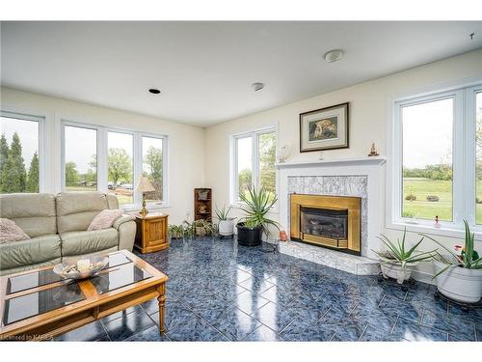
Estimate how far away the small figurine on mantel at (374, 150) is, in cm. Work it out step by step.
Edge pixels: (373, 142), (373, 156)
Actual size ≈ 19.5 cm
Size in pixels = 156 - 142 = 14 px
Focal length ≈ 210 px
Depth = focal length · actual size / size in pixels = 210 · 19.5 / 14 = 292.5 cm
